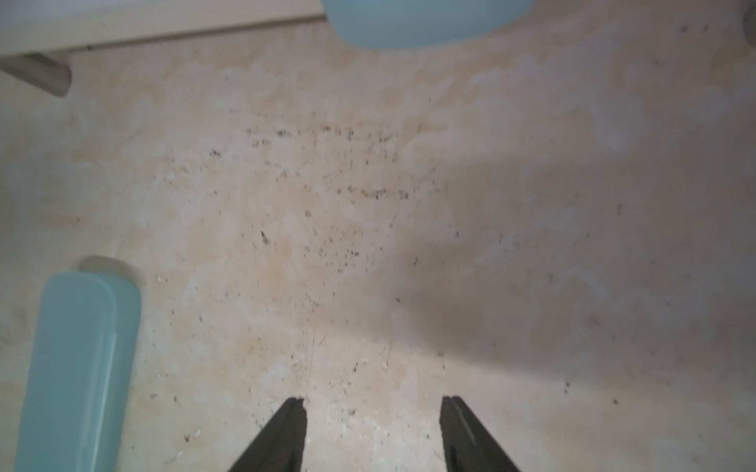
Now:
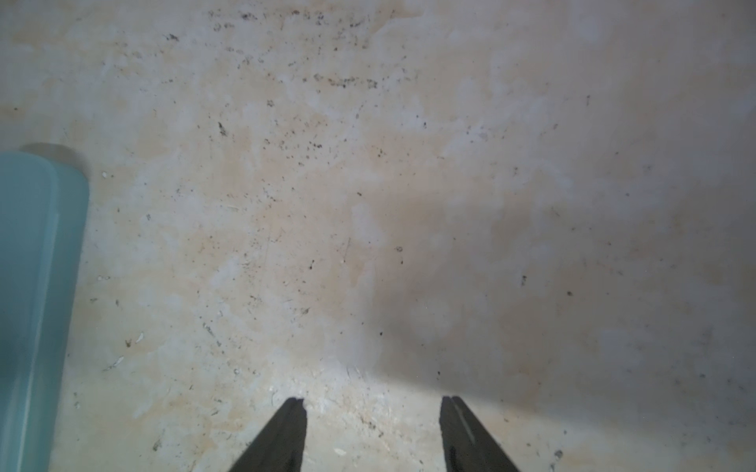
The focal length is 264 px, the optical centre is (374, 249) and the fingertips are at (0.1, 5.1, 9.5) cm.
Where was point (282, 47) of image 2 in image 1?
[316, 161]
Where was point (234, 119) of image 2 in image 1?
[275, 228]
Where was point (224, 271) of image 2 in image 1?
[273, 371]
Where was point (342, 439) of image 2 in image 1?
out of view
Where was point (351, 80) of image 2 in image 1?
[383, 191]
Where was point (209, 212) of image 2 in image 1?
[256, 315]
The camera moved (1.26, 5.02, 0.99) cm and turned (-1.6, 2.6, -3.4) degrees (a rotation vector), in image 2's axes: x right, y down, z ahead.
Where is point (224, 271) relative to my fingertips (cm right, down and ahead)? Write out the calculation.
Same point in image 1: (273, 371)
Lens distortion: small, but non-square pixels can throw off triangulation
Depth: about 15.2 cm
Right of the camera: about -8.6 cm
Down from the camera: about 1.1 cm
Offset = (right, down, depth) - fingertips = (-8.6, 1.1, 15.2) - (0.1, 5.1, 9.5) = (-8.7, -4.0, 5.7) cm
Is that point where the fingertips would close? no
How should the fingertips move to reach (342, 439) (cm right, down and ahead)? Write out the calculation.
Same point in image 1: out of view, so can't triangulate
Depth: about 13.6 cm
Right of the camera: about -1.6 cm
Down from the camera: about 9.1 cm
Offset = (right, down, depth) - fingertips = (-1.6, 9.1, 13.6) - (0.1, 5.1, 9.5) = (-1.7, 4.0, 4.1) cm
Is that point where the fingertips would close? no
